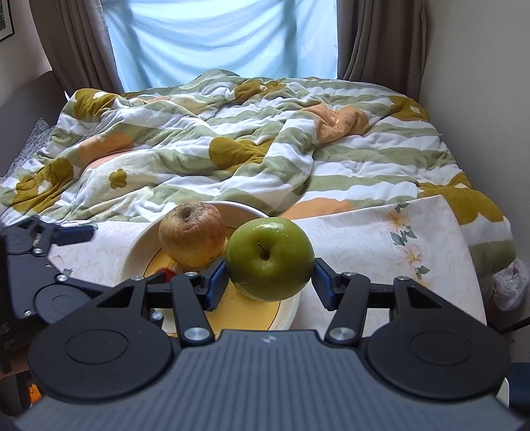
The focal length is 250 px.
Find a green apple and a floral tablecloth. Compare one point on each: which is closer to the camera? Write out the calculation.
Green apple: at (270, 259), depth ≈ 11.4 cm
Floral tablecloth: at (381, 239), depth ≈ 27.7 cm
Comparison: 11.4 < 27.7
Closer to the camera: green apple
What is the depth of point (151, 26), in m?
1.016
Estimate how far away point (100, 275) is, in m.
0.265
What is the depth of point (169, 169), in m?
0.662
